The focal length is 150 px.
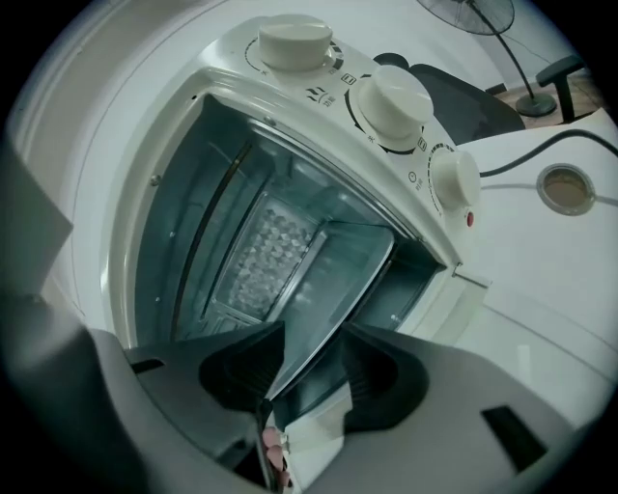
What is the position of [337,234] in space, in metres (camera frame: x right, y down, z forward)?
(0.043, -0.027, 0.242)

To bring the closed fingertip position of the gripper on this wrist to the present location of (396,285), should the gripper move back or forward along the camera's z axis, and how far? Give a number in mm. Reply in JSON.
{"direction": "forward", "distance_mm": 40}

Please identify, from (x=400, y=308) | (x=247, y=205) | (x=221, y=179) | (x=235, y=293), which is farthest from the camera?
(x=235, y=293)

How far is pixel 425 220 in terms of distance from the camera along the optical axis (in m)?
0.078

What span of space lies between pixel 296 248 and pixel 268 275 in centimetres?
9.1

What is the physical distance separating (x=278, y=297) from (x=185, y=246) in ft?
0.850

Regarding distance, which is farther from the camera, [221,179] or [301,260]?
[301,260]

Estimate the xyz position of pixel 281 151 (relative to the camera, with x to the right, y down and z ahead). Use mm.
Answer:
(-21, -68, 87)

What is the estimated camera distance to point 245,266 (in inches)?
12.29

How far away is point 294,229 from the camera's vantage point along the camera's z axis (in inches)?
12.41

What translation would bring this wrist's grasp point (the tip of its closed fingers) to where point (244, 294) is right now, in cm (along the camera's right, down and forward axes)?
(-15.5, 5.3, 22.0)

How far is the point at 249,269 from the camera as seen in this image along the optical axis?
0.315m

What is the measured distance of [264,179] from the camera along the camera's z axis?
23.5cm

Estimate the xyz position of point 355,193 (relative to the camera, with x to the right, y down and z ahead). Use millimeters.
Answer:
(29, -38, 91)

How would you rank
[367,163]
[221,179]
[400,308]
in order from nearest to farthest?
[367,163], [221,179], [400,308]

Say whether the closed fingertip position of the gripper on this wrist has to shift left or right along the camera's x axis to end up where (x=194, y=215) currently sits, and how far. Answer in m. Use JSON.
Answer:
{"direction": "left", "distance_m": 0.095}

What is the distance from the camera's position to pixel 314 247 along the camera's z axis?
1.024 ft

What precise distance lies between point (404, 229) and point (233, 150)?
15.1cm

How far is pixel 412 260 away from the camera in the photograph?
14.0cm

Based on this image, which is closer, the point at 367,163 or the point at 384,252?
the point at 367,163

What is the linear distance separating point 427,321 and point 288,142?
168mm

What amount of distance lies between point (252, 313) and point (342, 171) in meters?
0.374

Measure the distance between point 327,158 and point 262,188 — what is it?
8.31 inches

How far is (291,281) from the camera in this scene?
33.2 centimetres

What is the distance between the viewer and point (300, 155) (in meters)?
0.081

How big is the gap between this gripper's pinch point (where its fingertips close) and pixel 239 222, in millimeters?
219

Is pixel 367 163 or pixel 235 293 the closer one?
pixel 367 163
